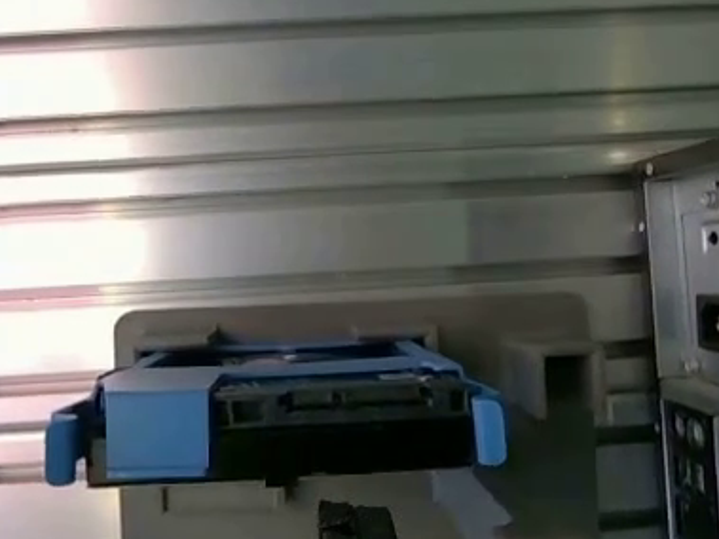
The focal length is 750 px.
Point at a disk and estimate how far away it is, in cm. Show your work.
Position in the image: (274, 420)
Opposite edges: (48, 422), (501, 407)
Span in the image = sqrt((501 - 48)^2 + (422 - 407)^2) = 453 px
Real span ≈ 11.2 cm
Depth = focal length * real span / span in the image = 750 * 11.2 / 453 = 18.5 cm
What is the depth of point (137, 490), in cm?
33.4
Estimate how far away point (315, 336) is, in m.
0.34
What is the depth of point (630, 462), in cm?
35.0
